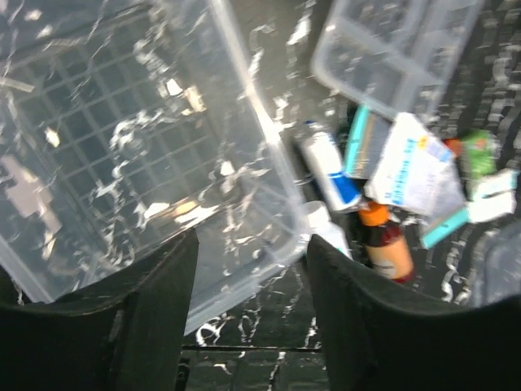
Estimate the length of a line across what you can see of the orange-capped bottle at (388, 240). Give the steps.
True size ≈ 4.2 cm
Opposite edges: (367, 249), (403, 235)
Size in pixels = √((403 - 367)² + (249 - 235)²) = 39 px
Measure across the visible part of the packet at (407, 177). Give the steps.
True size ≈ 8.8 cm
Opposite edges: (395, 205), (428, 131)
Size in pixels = √((428 - 395)² + (205 - 131)²) = 81 px
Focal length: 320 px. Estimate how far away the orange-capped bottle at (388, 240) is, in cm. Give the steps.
Depth = focal length × true size / size in pixels = 320 × 4.2 / 39 = 34.5 cm
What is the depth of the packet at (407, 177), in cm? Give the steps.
Depth = focal length × true size / size in pixels = 320 × 8.8 / 81 = 34.8 cm
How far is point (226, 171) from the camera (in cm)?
31.4
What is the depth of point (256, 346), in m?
0.38
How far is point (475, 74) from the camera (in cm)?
39.1
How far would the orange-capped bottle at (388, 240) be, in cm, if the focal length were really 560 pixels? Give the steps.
Depth = focal length × true size / size in pixels = 560 × 4.2 / 39 = 60.3 cm
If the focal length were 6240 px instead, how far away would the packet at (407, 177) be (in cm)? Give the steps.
Depth = focal length × true size / size in pixels = 6240 × 8.8 / 81 = 677.9 cm
